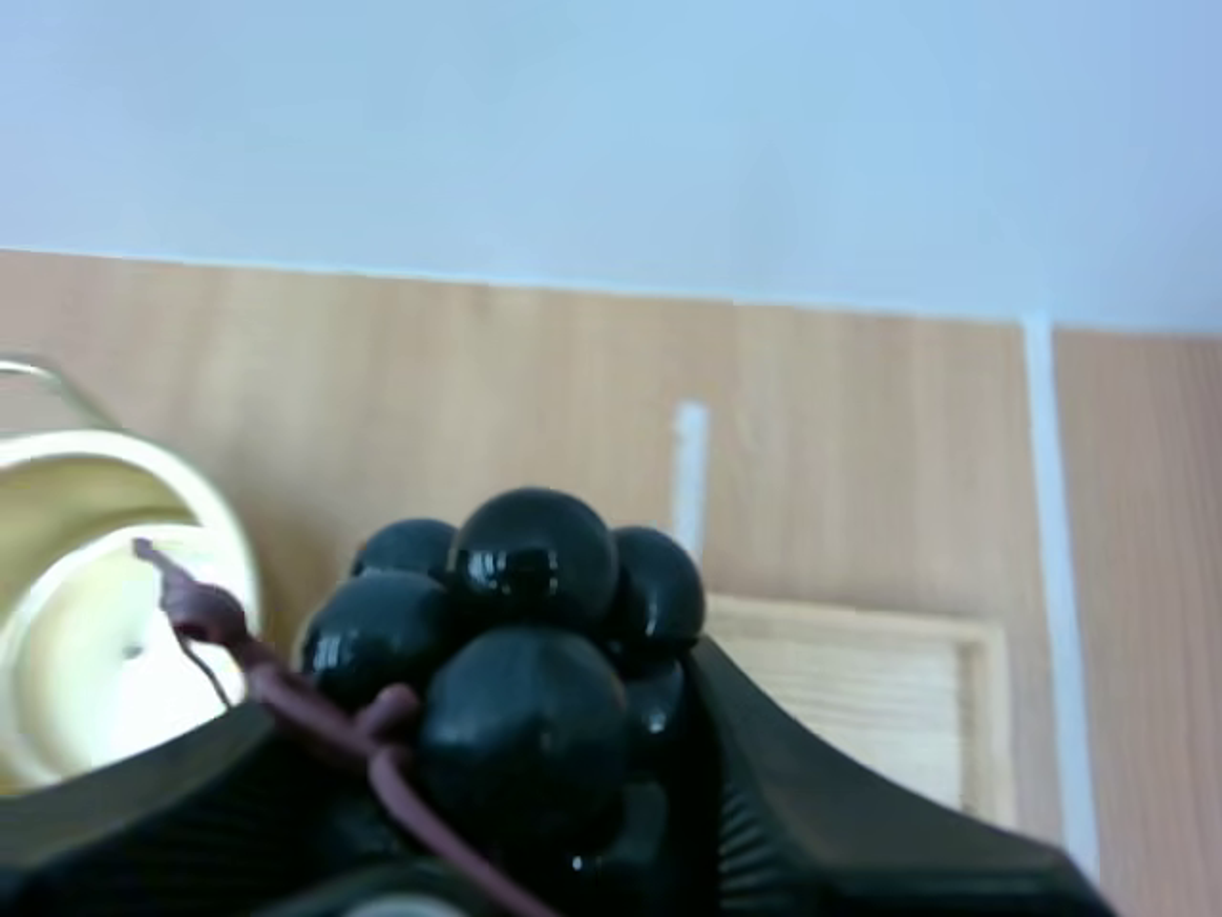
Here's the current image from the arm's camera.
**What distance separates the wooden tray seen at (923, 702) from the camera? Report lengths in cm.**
I'd say 29.8 cm.

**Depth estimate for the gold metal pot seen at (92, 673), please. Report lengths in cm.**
31.7 cm.

